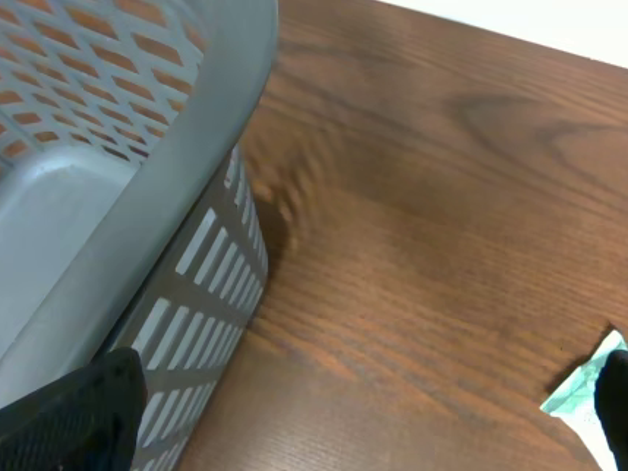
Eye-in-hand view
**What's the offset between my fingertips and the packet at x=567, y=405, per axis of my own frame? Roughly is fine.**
The move that takes the tool tip to the packet at x=567, y=405, in its own frame, is 151 mm to the right, 216 mm down and 182 mm forward.

